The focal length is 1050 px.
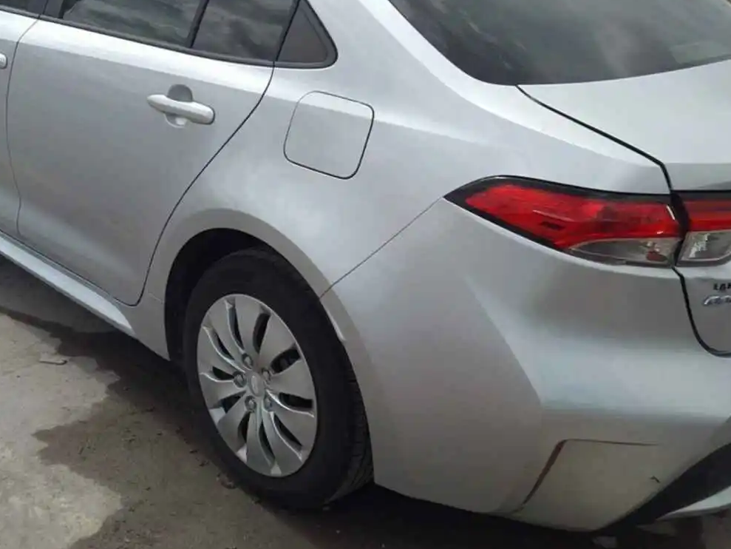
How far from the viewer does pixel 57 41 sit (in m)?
3.27

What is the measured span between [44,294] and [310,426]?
1.81m

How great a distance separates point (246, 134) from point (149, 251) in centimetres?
56

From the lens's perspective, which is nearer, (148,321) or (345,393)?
(345,393)

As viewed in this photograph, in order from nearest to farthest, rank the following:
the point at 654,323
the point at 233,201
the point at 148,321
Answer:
the point at 654,323, the point at 233,201, the point at 148,321

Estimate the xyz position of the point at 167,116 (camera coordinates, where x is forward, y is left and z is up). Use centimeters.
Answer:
(289, 55, 44)

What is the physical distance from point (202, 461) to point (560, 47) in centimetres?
158

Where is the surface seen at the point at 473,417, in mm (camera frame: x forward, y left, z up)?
(2358, -236, -314)

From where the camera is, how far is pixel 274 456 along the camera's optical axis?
2842 mm

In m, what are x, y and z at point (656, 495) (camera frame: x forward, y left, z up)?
(2.35, -0.63, -0.48)

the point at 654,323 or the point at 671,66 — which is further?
the point at 671,66

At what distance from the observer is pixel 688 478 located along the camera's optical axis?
92.3 inches

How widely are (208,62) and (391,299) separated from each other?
94 centimetres

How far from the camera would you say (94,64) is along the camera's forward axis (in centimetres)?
312

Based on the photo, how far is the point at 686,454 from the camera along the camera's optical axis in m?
2.29

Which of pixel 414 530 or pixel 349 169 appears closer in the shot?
pixel 349 169

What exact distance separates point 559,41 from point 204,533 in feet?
5.24

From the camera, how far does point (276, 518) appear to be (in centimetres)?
292

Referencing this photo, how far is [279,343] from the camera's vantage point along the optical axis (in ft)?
8.84

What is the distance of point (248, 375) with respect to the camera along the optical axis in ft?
9.29

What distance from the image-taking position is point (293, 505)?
2.87 metres

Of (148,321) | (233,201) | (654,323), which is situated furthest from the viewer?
(148,321)

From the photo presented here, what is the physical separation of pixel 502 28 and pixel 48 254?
5.72 feet
